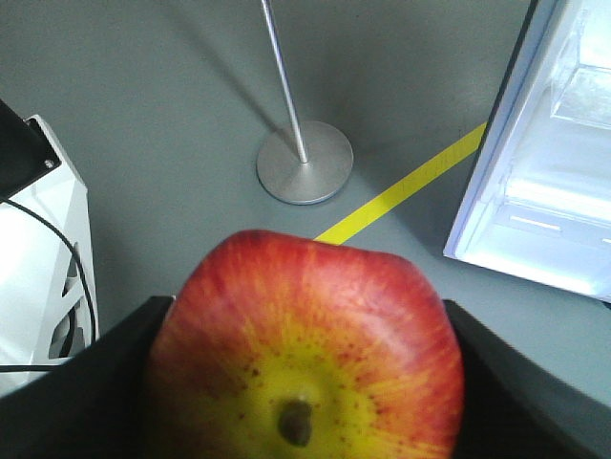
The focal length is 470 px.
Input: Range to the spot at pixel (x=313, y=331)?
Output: 8.9 centimetres
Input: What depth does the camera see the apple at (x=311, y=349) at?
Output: 8.8 centimetres
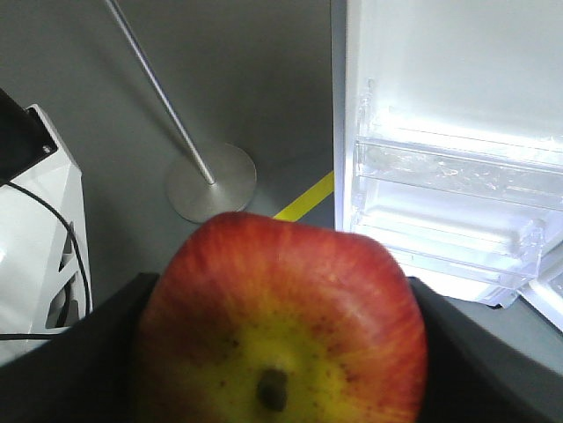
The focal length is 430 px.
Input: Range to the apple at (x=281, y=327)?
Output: 8.7 centimetres
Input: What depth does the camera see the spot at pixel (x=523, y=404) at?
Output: 6.4 centimetres
